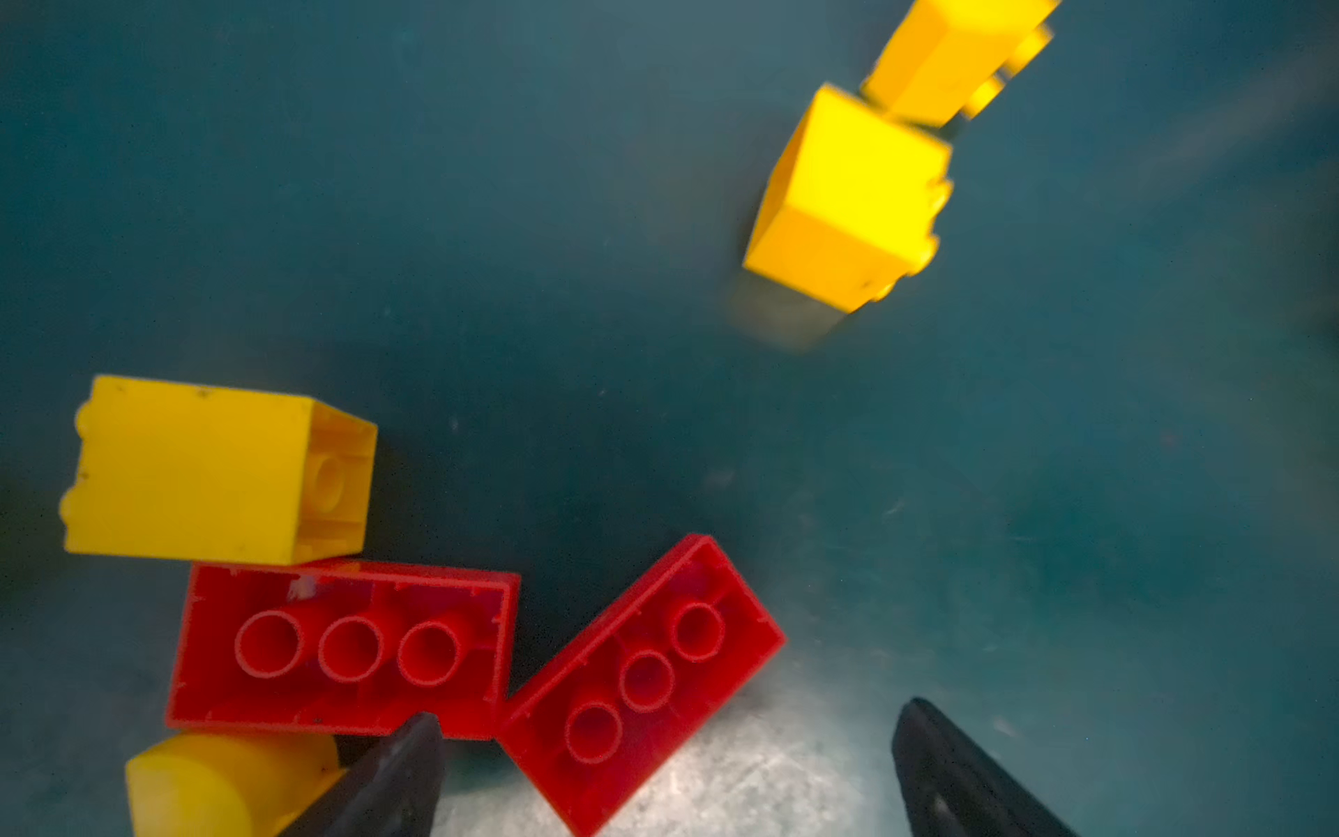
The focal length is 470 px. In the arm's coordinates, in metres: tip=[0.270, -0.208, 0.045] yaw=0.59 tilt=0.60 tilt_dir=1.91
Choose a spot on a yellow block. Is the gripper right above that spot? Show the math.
Yellow block: at (220, 475)
Going straight down, the gripper lands at: (643, 698)
Error right in the image ~ -0.084 m
Error up in the image ~ 0.047 m
Image right, in the arm's axes = (cos(yaw), sin(yaw)) = (cos(0.59), sin(0.59)) = (0.831, 0.556)
Image up, in the arm's axes = (-sin(yaw), cos(yaw)) = (-0.556, 0.831)
Move = error right * image right + error up * image up = -0.084 * (0.831, 0.556) + 0.047 * (-0.556, 0.831) = (-0.096, -0.008) m
Target = tip + move = (0.270, -0.208) + (-0.096, -0.008) = (0.174, -0.216) m
Length of the move = sqrt((-0.096)**2 + (-0.008)**2) = 0.096 m
Lined up (within 0.02 m)? 0.096 >= 0.02, so no
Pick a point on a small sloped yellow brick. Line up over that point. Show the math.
Small sloped yellow brick: at (955, 42)
Going straight down, the gripper lands at: (643, 698)
Error right in the image ~ 0.085 m
Error up in the image ~ 0.162 m
Image right, in the arm's axes = (cos(yaw), sin(yaw)) = (cos(0.59), sin(0.59)) = (0.831, 0.556)
Image up, in the arm's axes = (-sin(yaw), cos(yaw)) = (-0.556, 0.831)
Move = error right * image right + error up * image up = 0.085 * (0.831, 0.556) + 0.162 * (-0.556, 0.831) = (-0.019, 0.182) m
Target = tip + move = (0.270, -0.208) + (-0.019, 0.182) = (0.251, -0.026) m
Length of the move = sqrt((-0.019)**2 + 0.182**2) = 0.183 m
Lined up before the move (within 0.02 m)? 0.183 >= 0.02, so no
